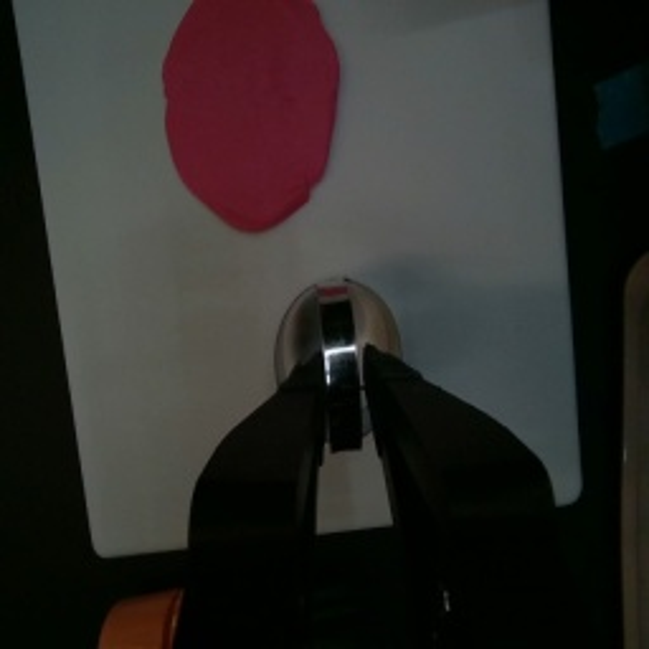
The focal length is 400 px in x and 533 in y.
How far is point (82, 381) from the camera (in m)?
0.231
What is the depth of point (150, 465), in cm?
22.8
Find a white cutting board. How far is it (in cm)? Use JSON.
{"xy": [439, 191], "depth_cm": 20.7}
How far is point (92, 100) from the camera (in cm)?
22.3
